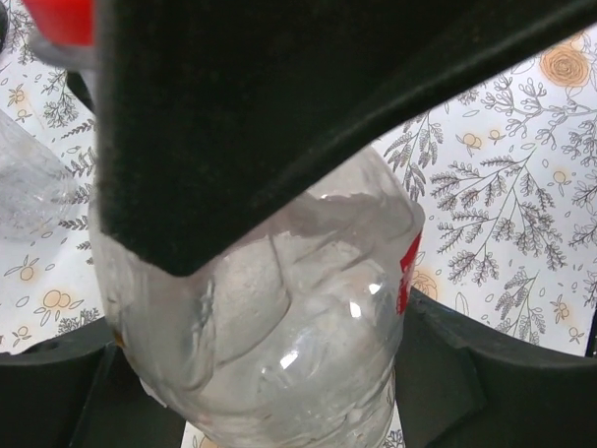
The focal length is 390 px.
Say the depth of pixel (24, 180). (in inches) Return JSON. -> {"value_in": 8.5}
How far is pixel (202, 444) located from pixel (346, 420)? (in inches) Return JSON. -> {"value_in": 6.7}
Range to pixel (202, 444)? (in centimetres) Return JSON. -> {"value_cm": 21.9}
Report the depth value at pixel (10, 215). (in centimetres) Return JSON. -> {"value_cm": 23.8}
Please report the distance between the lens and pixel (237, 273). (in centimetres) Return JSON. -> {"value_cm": 6.9}
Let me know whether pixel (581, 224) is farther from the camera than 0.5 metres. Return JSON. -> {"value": false}
